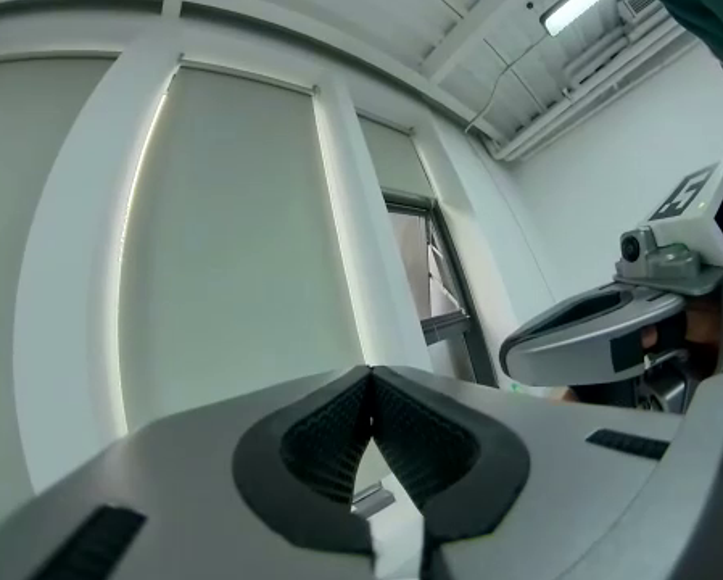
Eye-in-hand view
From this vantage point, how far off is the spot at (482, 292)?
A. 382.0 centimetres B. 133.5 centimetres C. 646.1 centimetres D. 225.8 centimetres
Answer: B. 133.5 centimetres
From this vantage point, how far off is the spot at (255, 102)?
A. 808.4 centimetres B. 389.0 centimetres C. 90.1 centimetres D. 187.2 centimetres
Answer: C. 90.1 centimetres
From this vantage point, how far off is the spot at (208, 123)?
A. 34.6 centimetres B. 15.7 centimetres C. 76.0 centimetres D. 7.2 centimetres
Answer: C. 76.0 centimetres
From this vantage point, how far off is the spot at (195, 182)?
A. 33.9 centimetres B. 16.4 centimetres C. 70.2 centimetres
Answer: C. 70.2 centimetres
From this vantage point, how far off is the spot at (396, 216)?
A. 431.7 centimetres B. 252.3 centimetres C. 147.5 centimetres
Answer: C. 147.5 centimetres
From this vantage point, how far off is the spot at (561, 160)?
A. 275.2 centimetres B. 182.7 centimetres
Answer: B. 182.7 centimetres
